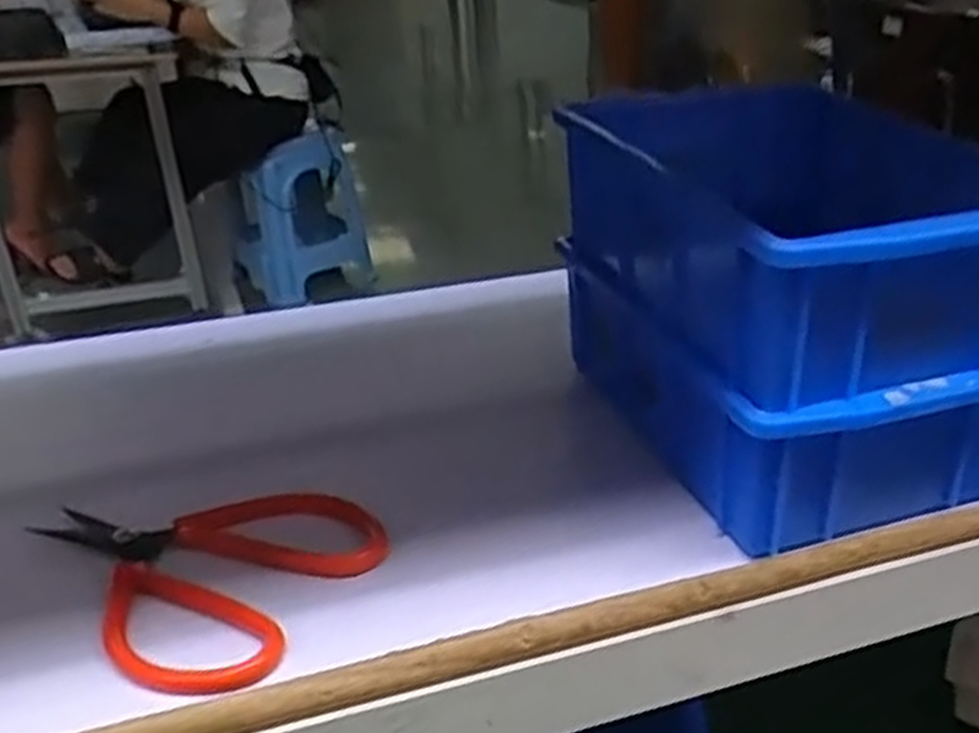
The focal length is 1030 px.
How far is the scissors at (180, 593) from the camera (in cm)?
36.2
